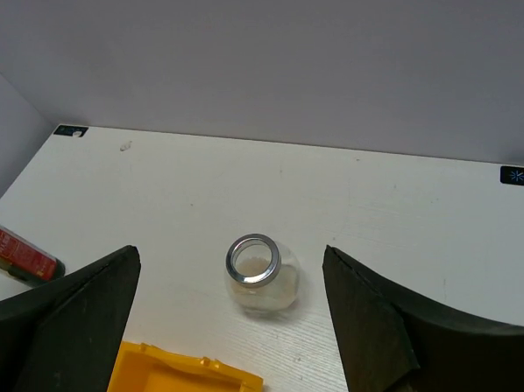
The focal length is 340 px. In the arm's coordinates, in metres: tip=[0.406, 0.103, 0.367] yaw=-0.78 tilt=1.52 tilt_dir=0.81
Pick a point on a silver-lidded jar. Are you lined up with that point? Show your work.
Silver-lidded jar: pixel (261, 267)
Spot straight below the gripper: (314, 389)
Offset right in the image ≈ -0.041 m
Offset up in the image ≈ 0.121 m
Image right, in the arm's axes = (cos(yaw), sin(yaw)) = (cos(-0.78), sin(-0.78)) = (0.711, -0.703)
Image up, in the arm's axes = (-sin(yaw), cos(yaw)) = (0.703, 0.711)
Move = offset right × image right + offset up × image up = -0.041 × (0.711, -0.703) + 0.121 × (0.703, 0.711) = (0.056, 0.115) m
New position = tip + move = (0.406, 0.103) + (0.056, 0.115) = (0.462, 0.218) m
Length of the move = √(0.056² + 0.115²) = 0.128 m
Lined up (within 0.02 m)? 0.128 ≥ 0.02, so no
